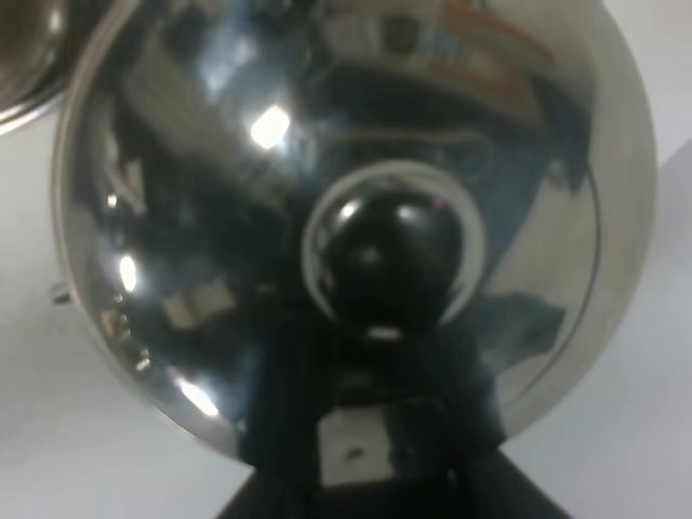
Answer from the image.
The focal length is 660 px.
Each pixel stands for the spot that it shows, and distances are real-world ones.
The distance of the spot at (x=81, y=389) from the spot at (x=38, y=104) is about 11.4 cm.
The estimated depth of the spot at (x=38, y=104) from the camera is 16.1 cm.
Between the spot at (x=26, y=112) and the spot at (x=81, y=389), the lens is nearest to the spot at (x=26, y=112).
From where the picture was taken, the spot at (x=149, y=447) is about 27.9 cm away.
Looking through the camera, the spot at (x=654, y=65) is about 26.1 cm away.
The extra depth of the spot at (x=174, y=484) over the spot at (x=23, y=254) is 12.0 cm.
